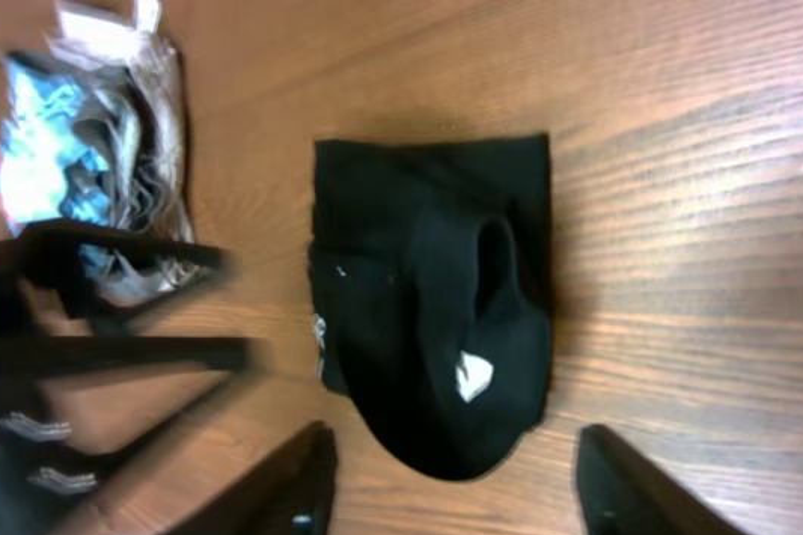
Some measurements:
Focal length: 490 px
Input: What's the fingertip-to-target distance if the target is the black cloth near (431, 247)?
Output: 22.3 cm
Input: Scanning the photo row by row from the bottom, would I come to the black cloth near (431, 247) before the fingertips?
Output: no
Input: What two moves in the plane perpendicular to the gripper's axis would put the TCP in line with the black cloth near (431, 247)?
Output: left 1.6 cm, down 4.6 cm
